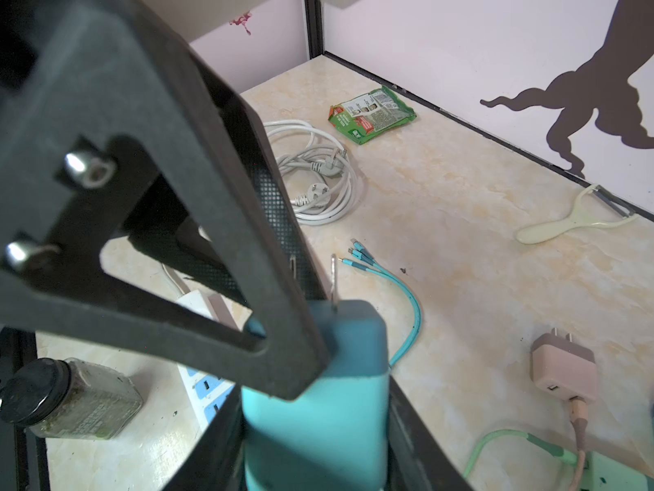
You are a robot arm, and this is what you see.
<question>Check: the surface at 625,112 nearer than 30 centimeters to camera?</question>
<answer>nope</answer>
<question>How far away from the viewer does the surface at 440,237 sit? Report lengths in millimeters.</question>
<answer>379 millimeters</answer>
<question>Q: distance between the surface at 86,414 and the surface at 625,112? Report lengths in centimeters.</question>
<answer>69.2 centimeters</answer>
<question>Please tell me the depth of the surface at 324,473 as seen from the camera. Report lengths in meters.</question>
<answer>0.077 meters</answer>
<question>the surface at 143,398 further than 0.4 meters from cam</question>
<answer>nope</answer>
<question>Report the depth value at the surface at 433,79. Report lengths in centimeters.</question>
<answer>54.5 centimeters</answer>
